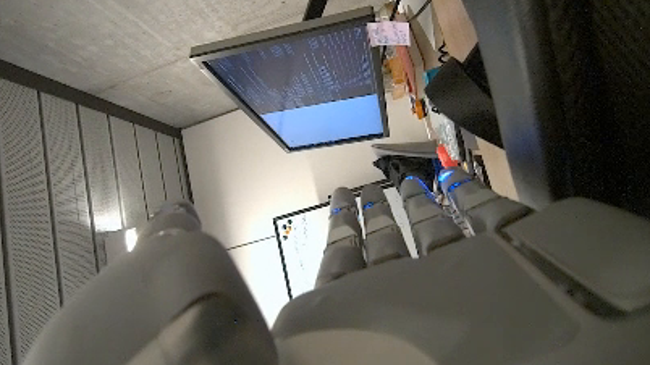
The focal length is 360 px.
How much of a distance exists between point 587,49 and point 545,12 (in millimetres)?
15

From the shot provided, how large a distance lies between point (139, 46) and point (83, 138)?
537 mm

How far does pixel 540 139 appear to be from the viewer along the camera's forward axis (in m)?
0.114

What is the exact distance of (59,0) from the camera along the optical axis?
1.236 meters

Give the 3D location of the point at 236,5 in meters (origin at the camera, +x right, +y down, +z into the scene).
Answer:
(-0.379, -0.698, 1.510)

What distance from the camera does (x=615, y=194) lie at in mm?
116

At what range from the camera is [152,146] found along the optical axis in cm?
224.6

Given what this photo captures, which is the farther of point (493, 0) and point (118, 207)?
point (118, 207)

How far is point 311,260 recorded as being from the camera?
6.709 ft

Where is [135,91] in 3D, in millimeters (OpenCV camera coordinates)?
(-1041, -460, 1925)

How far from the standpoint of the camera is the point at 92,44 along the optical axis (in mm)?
1492

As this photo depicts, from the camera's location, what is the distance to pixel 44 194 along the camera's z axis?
1497 millimetres

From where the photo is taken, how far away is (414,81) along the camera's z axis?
1.110m

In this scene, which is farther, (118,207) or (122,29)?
(118,207)

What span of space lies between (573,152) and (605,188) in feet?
0.058

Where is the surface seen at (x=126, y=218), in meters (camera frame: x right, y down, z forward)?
(-1.068, 0.180, 1.913)

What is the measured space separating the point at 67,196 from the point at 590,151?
194.5 centimetres

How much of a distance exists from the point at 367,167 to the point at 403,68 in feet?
2.964

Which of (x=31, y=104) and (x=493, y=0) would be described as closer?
(x=493, y=0)

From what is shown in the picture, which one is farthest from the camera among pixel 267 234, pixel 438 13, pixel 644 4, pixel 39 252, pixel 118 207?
pixel 267 234

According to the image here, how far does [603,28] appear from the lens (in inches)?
3.44

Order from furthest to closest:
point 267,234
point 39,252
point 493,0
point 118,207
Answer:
point 267,234 → point 118,207 → point 39,252 → point 493,0

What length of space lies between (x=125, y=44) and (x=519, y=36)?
1.803 metres
